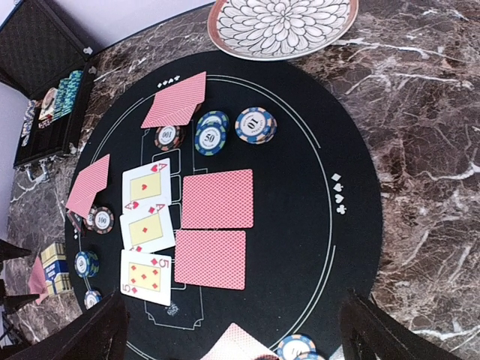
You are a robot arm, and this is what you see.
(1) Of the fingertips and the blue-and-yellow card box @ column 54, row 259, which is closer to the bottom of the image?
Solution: The fingertips
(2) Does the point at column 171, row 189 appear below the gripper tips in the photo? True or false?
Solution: False
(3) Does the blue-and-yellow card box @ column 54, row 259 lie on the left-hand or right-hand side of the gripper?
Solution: Left
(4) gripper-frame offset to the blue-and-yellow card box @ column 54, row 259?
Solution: Left by 32.0cm, down by 19.8cm and forward by 20.8cm
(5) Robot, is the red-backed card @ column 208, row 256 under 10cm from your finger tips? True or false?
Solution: False
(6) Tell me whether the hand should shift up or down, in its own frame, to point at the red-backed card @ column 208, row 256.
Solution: Down
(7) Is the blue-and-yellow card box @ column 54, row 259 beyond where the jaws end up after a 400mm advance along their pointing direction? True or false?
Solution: False
